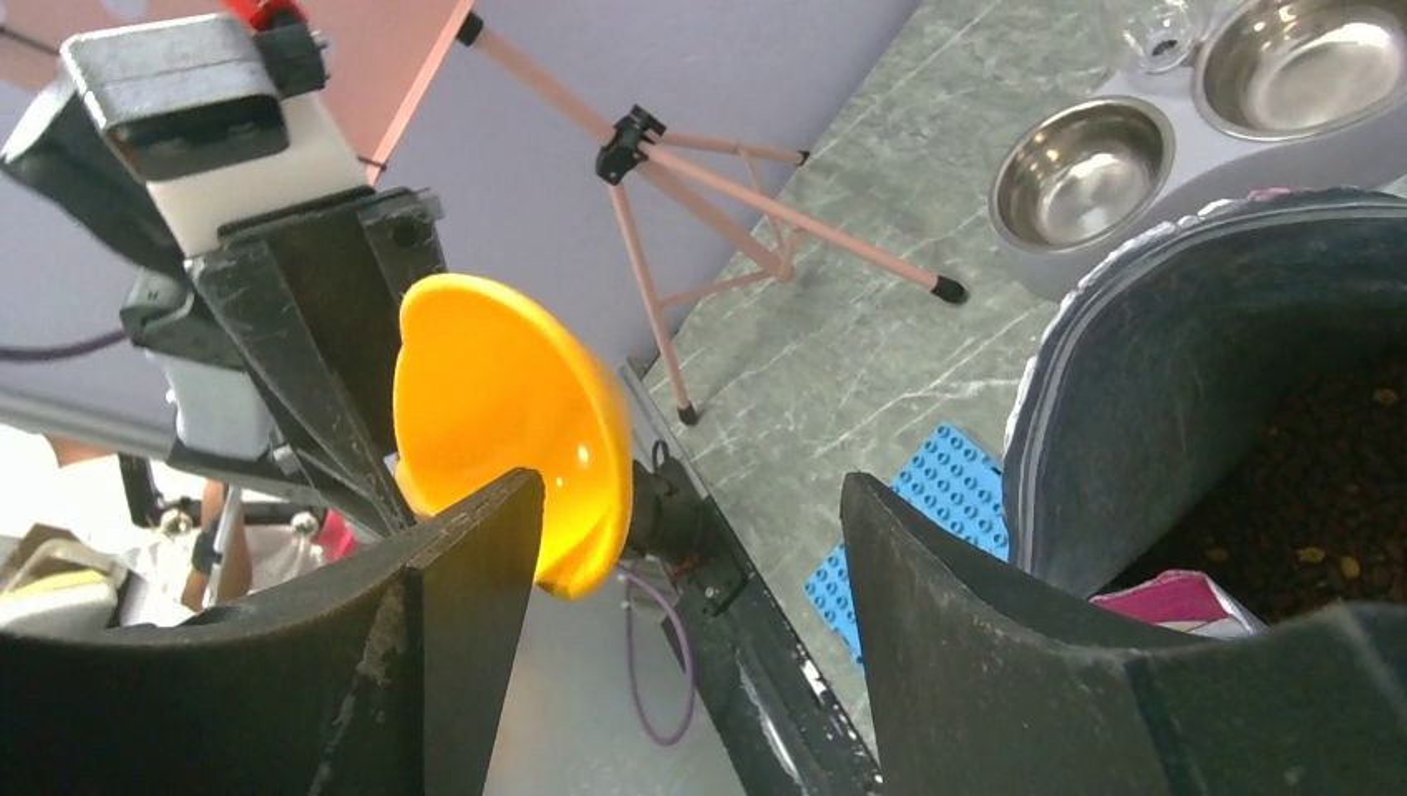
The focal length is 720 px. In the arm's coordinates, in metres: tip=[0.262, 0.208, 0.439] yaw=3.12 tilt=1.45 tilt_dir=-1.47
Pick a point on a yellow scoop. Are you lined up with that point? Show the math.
Yellow scoop: pixel (505, 398)
Going straight down, the gripper lands at: (1219, 699)
Error right in the image: about -0.042 m
Error up in the image: about 0.028 m
Image right, in the arm's axes = (cos(yaw), sin(yaw)) = (cos(3.12), sin(3.12)) = (-1.000, 0.022)
Image up, in the arm's axes = (-sin(yaw), cos(yaw)) = (-0.022, -1.000)
Move = error right * image right + error up * image up = -0.042 * (-1.000, 0.022) + 0.028 * (-0.022, -1.000) = (0.041, -0.029) m
New position = tip + move = (0.262, 0.208) + (0.041, -0.029) = (0.303, 0.179) m
Length of the move = sqrt(0.041^2 + (-0.029)^2) = 0.050 m
Lined up (within 0.02 m)? 0.050 >= 0.02, so no
